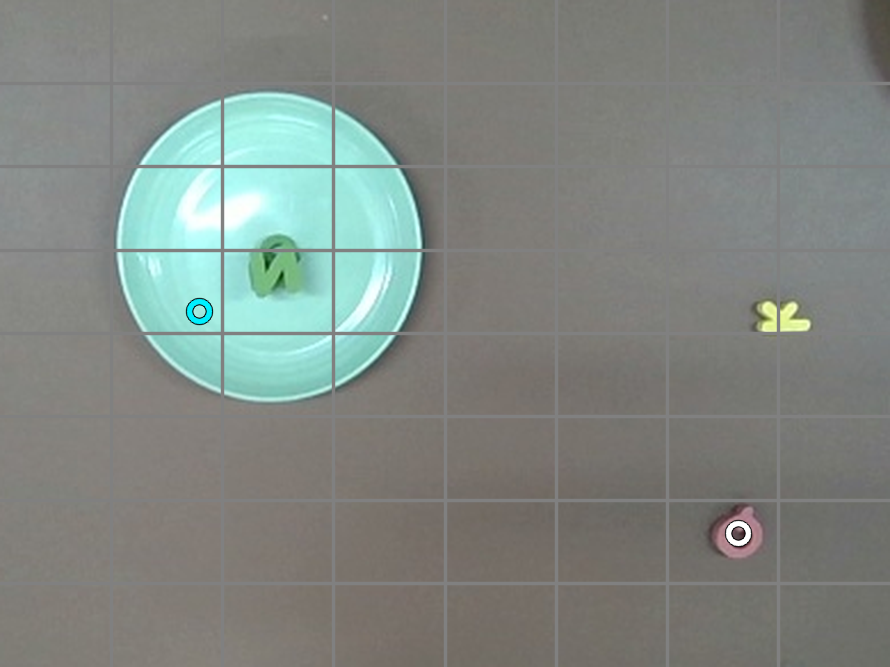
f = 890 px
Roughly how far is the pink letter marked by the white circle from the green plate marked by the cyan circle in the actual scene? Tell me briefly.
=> Best guess: 0.416m.
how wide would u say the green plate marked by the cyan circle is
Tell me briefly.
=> Maybe 0.200m.
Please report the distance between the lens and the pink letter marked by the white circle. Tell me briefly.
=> Roughly 0.637m.
